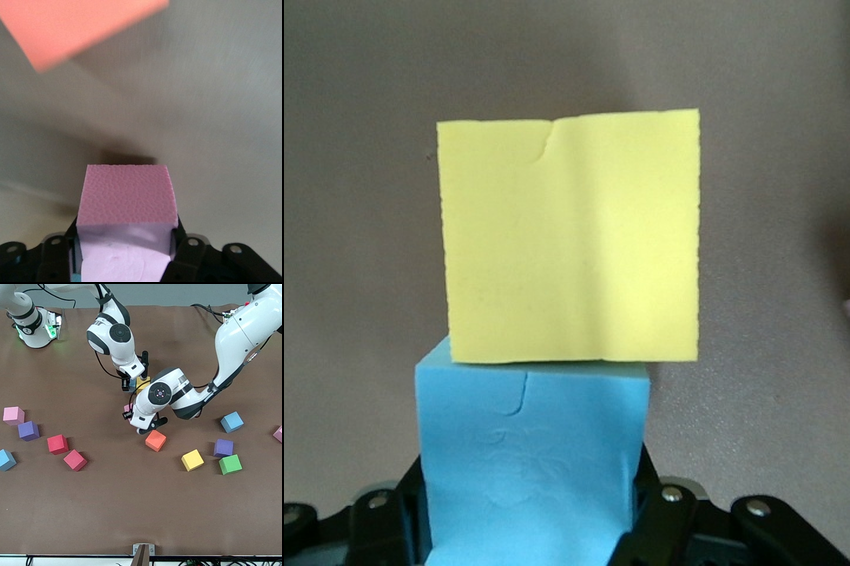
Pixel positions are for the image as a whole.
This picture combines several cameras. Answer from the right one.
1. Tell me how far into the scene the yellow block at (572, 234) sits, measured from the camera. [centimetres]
10.7
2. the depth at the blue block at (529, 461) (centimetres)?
11.2
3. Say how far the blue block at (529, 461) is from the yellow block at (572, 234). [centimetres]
5.6
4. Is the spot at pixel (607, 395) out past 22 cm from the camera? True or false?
false
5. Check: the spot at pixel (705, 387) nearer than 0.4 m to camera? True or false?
true
